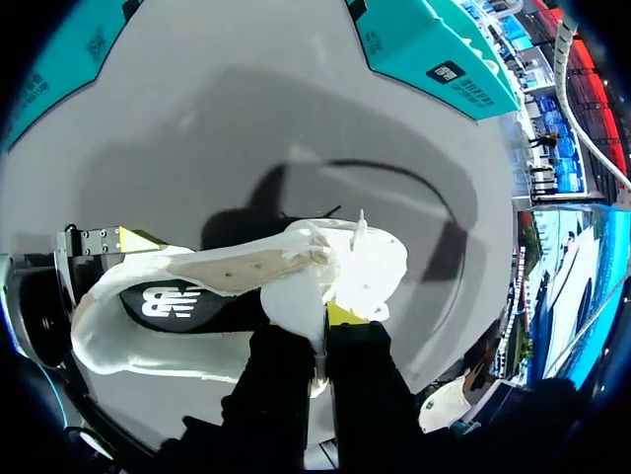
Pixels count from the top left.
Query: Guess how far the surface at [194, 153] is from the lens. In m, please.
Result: about 0.164 m
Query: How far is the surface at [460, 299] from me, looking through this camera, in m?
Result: about 0.336 m
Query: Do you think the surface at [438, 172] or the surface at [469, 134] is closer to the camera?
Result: the surface at [438, 172]
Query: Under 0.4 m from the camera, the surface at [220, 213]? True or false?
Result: true
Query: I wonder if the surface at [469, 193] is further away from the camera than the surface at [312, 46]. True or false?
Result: true
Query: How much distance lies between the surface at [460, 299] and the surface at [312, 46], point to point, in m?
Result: about 0.506 m
